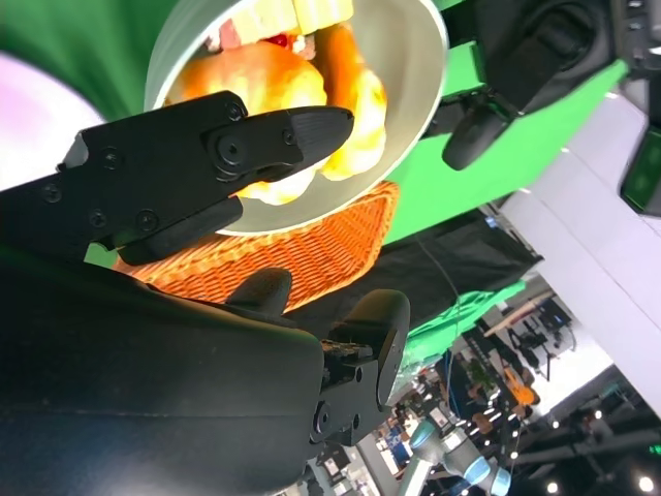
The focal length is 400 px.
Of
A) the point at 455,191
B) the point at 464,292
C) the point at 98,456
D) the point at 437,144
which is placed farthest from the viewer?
the point at 464,292

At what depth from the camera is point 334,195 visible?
0.315 meters

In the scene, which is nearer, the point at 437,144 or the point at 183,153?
the point at 183,153

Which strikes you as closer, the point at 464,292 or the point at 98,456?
the point at 98,456

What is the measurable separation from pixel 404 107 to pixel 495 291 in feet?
3.146

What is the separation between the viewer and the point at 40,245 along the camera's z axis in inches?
2.34

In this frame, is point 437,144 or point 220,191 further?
point 437,144

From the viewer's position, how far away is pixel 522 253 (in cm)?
113.7

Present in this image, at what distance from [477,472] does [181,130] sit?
123.4 cm

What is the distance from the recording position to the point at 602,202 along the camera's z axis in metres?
2.058

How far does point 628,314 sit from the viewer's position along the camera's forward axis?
2.085 metres

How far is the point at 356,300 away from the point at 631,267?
1763 mm

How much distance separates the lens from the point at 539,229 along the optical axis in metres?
2.434

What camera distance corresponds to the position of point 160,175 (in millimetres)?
73

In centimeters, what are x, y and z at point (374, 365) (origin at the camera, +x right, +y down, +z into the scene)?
(1.0, 3.1, 10.6)

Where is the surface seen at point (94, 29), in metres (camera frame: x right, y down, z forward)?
(-0.140, -0.127, 0.231)

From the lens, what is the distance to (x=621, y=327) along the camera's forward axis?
213.2 cm

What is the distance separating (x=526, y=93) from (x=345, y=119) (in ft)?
0.583

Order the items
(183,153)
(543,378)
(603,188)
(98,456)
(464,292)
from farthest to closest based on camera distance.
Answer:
1. (543,378)
2. (603,188)
3. (464,292)
4. (183,153)
5. (98,456)

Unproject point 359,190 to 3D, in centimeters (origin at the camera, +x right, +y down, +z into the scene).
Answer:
(1.8, -4.3, 30.5)

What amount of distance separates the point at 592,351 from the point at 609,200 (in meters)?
2.792

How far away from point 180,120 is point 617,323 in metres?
2.624

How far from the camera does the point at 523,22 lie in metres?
0.232
